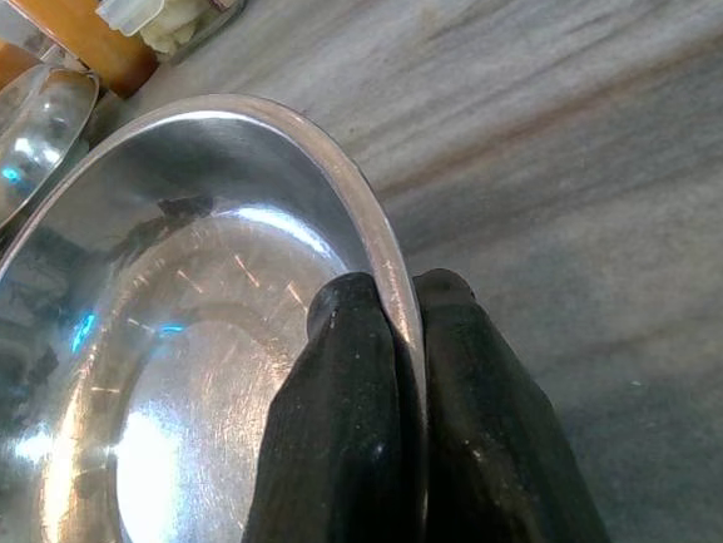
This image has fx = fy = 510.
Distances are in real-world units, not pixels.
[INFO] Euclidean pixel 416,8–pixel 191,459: 193mm.
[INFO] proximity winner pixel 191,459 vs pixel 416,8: Pixel 191,459.
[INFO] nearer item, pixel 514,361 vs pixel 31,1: Pixel 514,361.
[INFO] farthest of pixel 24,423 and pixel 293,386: Pixel 24,423.
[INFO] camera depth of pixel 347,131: 201mm.
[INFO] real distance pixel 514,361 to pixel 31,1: 448mm.
